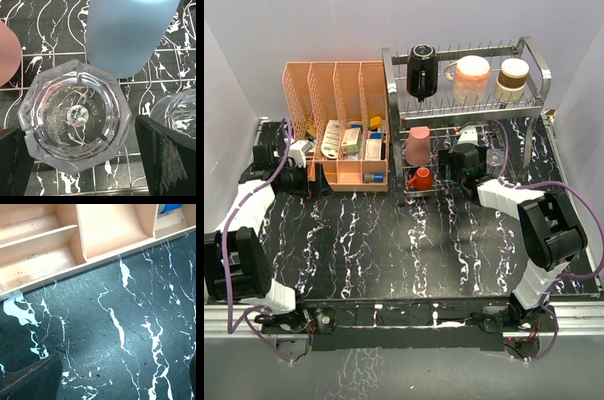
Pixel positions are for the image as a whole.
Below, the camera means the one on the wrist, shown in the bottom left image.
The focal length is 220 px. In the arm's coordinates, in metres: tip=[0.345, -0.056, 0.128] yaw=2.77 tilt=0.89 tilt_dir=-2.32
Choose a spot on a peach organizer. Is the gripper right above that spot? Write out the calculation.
Peach organizer: at (103, 228)
Spot straight below the gripper: (86, 343)
Gap right in the picture ≈ 0.012 m
Gap up in the picture ≈ 0.123 m
Picture right, in the arm's axes = (cos(yaw), sin(yaw)) = (cos(2.77), sin(2.77)) = (-0.932, 0.363)
Picture up, in the arm's axes = (-sin(yaw), cos(yaw)) = (-0.363, -0.932)
Move = gap right · picture right + gap up · picture up = 0.012 · (-0.932, 0.363) + 0.123 · (-0.363, -0.932) = (-0.056, -0.110) m
New position = tip + move = (0.345, -0.056) + (-0.056, -0.110) = (0.289, -0.166) m
Distance to move = √((-0.056)² + (-0.110)²) = 0.123 m
Lined up (within 0.02 m)? 0.123 ≥ 0.02, so no
